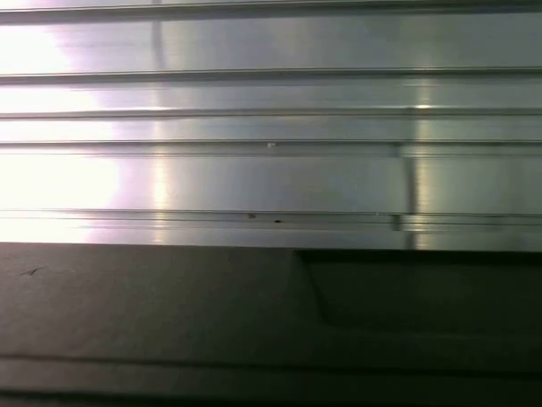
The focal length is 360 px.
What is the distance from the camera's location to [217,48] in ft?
0.668

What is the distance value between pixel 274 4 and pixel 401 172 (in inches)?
4.84

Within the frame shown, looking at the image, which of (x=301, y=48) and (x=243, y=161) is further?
(x=243, y=161)

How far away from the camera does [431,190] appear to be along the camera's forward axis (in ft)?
0.712

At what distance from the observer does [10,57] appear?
210 millimetres

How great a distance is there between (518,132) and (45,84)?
27.1 cm

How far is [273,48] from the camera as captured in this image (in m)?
0.202

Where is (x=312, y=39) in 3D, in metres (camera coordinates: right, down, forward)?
(0.023, -0.092, 0.201)

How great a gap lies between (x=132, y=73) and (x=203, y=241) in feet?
0.357

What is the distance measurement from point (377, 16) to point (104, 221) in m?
0.207

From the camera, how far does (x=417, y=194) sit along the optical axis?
0.715 feet

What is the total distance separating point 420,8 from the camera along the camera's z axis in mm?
198

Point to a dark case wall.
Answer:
(162,304)

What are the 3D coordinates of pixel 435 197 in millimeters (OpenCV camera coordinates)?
(101, -4, 217)

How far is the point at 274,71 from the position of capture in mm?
202

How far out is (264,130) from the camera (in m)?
0.208
